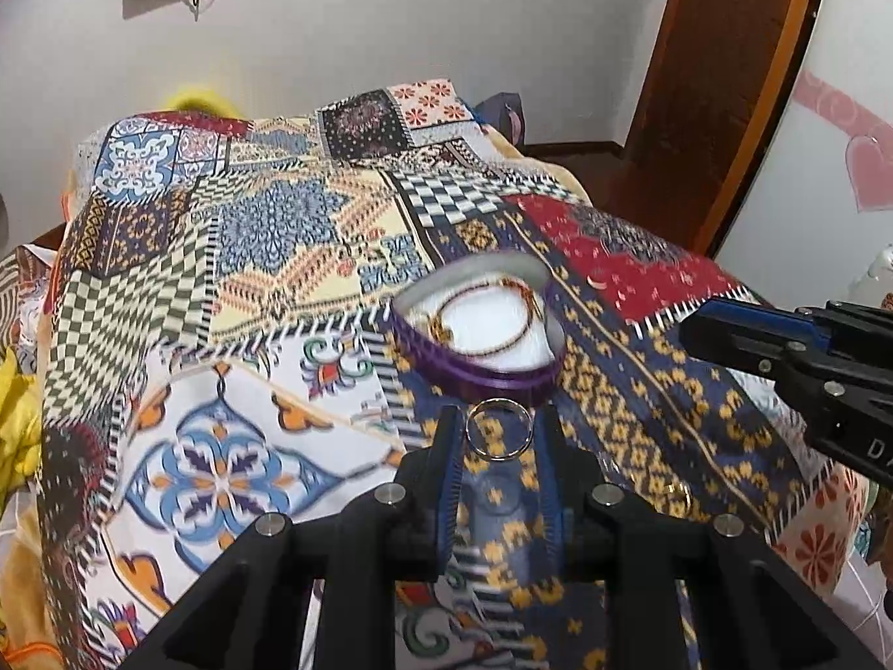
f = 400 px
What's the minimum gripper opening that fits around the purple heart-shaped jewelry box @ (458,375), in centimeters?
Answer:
around 9.3 cm
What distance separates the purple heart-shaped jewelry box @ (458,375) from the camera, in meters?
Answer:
around 0.201 m
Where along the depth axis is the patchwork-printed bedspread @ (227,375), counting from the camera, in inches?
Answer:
around 7.8 in
